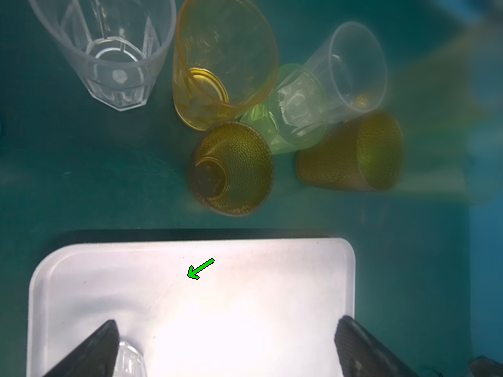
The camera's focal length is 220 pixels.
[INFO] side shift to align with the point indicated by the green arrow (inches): left 1.5
